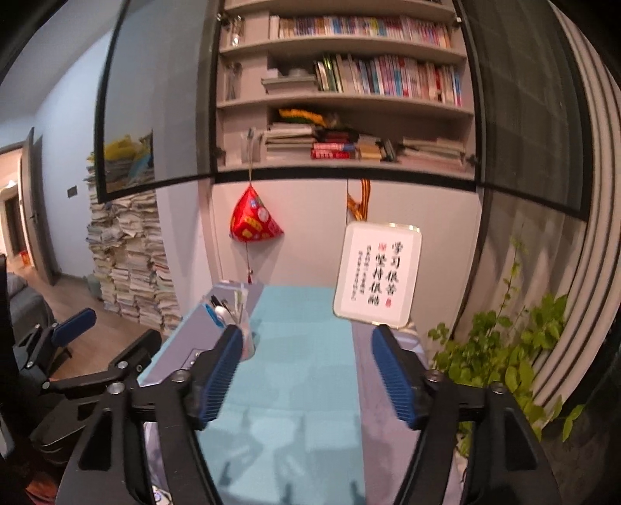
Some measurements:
Query: Estimate how far from the lens pixel (464, 258) is.
Result: approx. 81.1 centimeters
Query: Say which is nearer to the lens: pixel (399, 90) or the potted plant @ (501, 350).
Result: the potted plant @ (501, 350)
Query: At what distance from the camera does pixel (395, 435) appear?
Result: approx. 28.0 centimeters
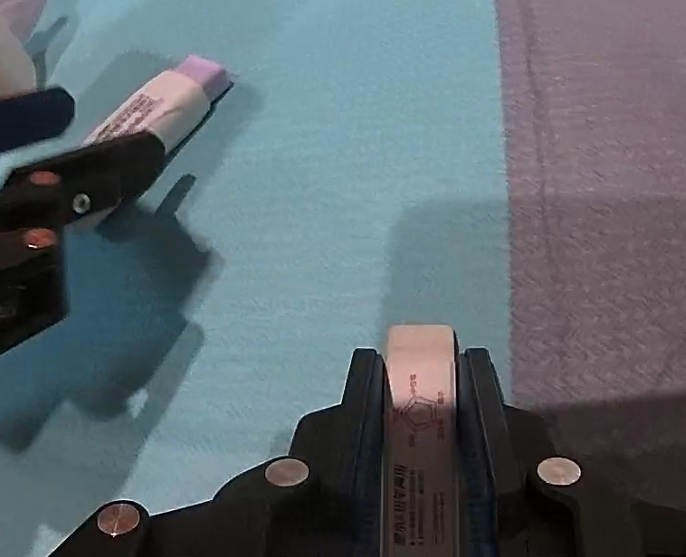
Query: Estimate how far from the lens the teal-and-grey cloth @ (334, 57) is.
Result: approx. 18.5 centimeters
Query: Say which is nearer to the lens: the white eraser @ (422, 459) or pixel (133, 14).
Result: the white eraser @ (422, 459)
Query: At what distance from the camera does pixel (317, 438) appear?
Result: approx. 9.5 centimeters
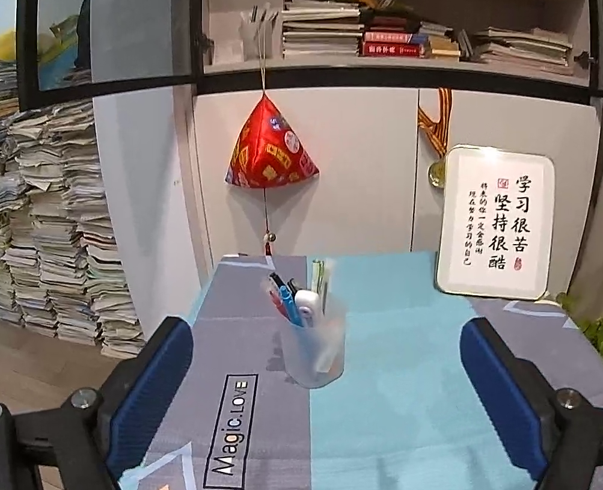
Query: Estimate how far from the lens the table @ (389, 478) is.
Result: approx. 28.5 centimeters
Query: Say which is nearer to the lens: pixel (490, 483) or the patterned cloth @ (263, 406).
Result: pixel (490, 483)
Query: At what distance from the camera does pixel (599, 201) appear?
Result: approx. 81.4 centimeters
